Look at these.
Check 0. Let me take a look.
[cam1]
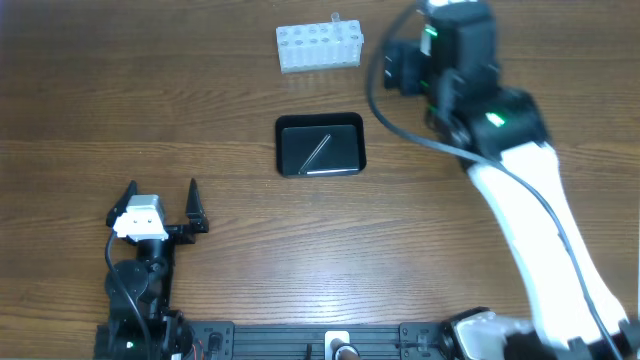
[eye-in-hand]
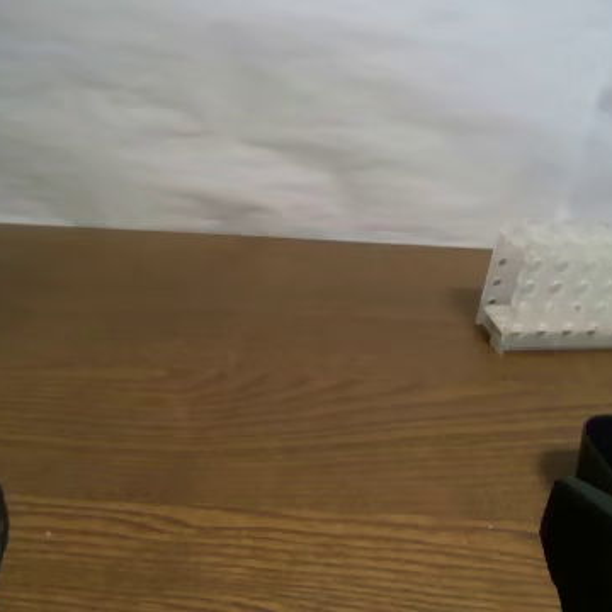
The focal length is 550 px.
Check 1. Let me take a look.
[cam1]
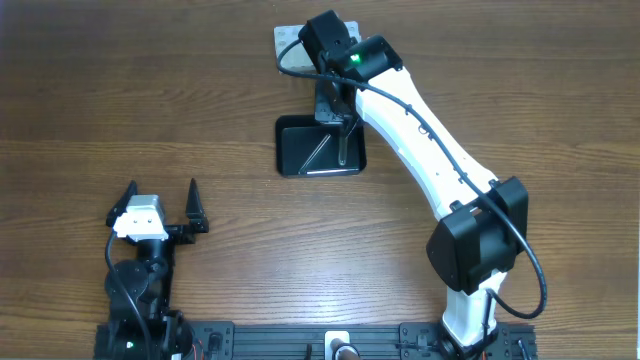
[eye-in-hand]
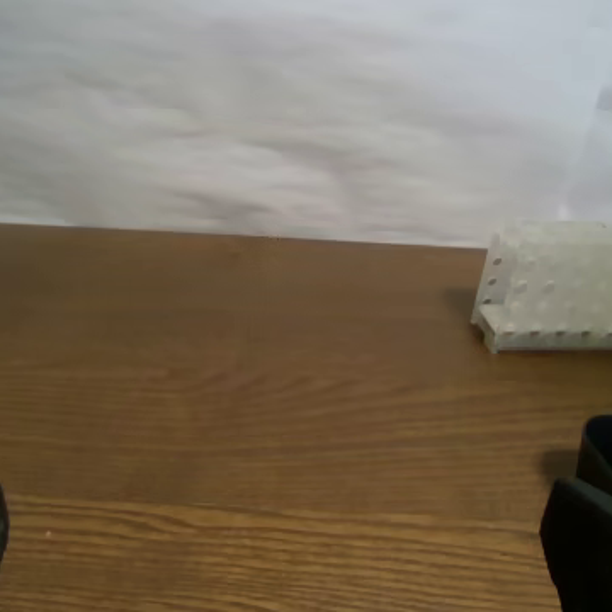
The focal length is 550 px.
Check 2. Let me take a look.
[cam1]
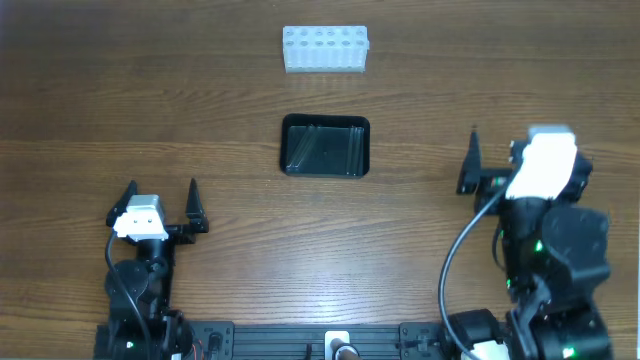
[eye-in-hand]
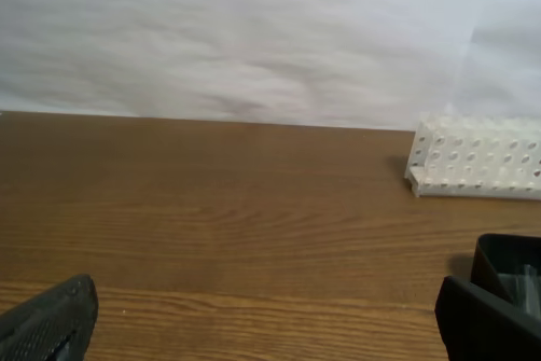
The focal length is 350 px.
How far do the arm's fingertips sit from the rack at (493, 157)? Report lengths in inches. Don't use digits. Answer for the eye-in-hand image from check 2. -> Eighteen inches
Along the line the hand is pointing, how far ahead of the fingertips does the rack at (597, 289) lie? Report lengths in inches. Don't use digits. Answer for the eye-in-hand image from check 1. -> Thirteen inches
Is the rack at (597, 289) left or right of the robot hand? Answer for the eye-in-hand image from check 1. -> Right
